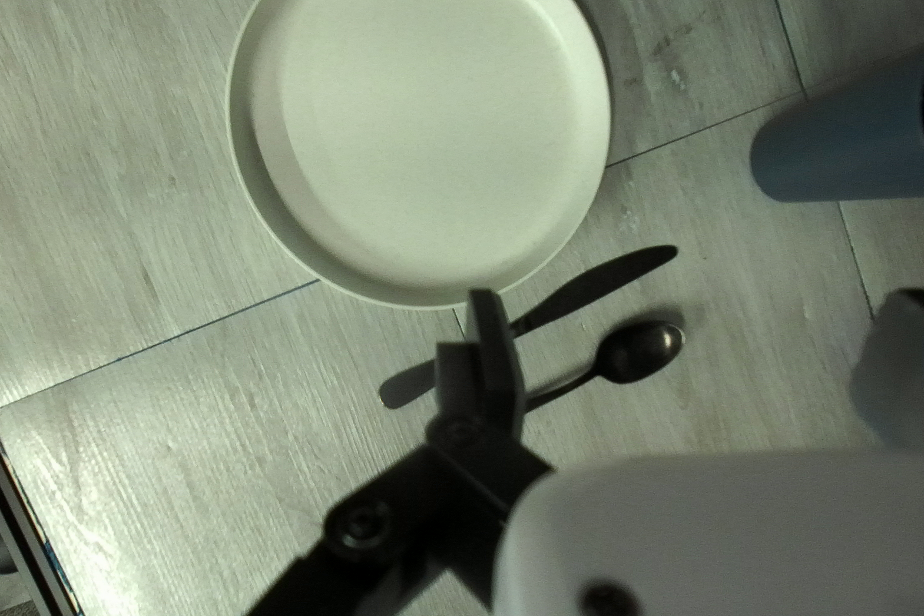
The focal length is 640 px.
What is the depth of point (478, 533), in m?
0.111
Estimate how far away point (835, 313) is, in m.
0.493
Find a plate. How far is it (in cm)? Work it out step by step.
Pixel: (428, 141)
Endpoints: (234, 154), (606, 154)
Size in pixels = 606 − 234 = 372 px
Physical size ≈ 24.7 cm
Distance from the camera = focal length × physical size ÷ size in pixels = 640 × 24.7 ÷ 372 = 42.5 cm
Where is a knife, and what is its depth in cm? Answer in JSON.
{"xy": [570, 295], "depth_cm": 45.8}
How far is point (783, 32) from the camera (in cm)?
47.3
